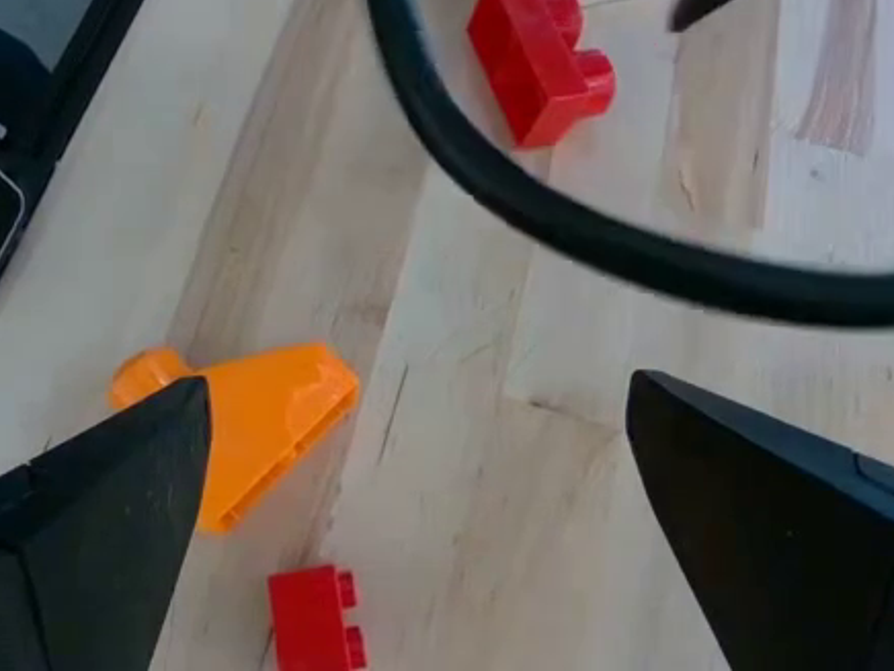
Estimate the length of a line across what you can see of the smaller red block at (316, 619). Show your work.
Actual size ≈ 2.1 cm
Edge pixels: (272, 624), (347, 617)
Size in the image = √((347 - 272)² + (624 - 617)²) = 75 px
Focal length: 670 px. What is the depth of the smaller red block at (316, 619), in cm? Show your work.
Depth = focal length × actual size / size in the image = 670 × 2.1 / 75 = 18.8 cm
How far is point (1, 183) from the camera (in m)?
0.23
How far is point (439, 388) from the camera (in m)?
0.24
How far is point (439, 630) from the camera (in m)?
0.21
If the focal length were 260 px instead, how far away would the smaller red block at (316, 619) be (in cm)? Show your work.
Depth = focal length × actual size / size in the image = 260 × 2.1 / 75 = 7.3 cm
